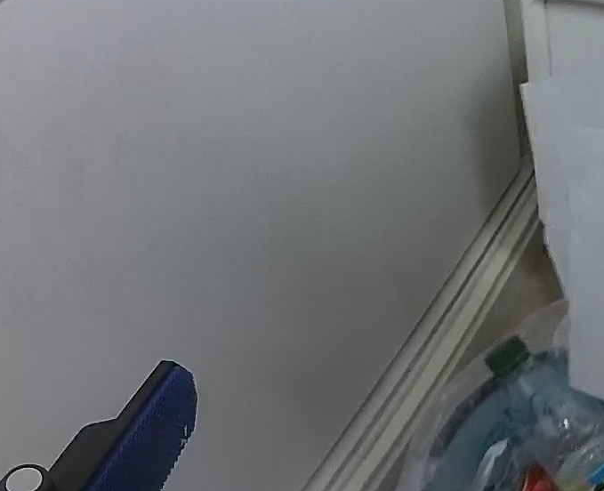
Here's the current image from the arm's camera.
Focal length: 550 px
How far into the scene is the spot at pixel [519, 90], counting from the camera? 71.9 cm
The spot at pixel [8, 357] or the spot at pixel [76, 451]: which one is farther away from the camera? The spot at pixel [8, 357]
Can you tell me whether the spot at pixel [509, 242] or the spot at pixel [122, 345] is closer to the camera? The spot at pixel [122, 345]
